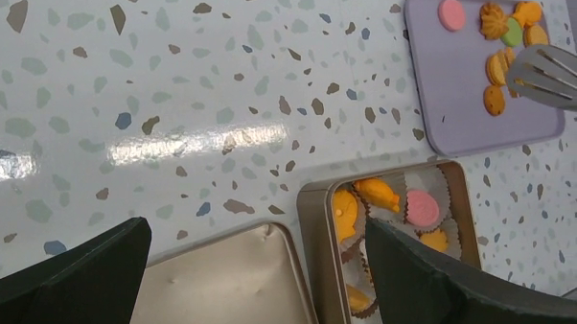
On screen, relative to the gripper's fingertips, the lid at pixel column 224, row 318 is lower.
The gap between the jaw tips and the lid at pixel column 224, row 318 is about 224 mm.
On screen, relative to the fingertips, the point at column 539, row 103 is higher.
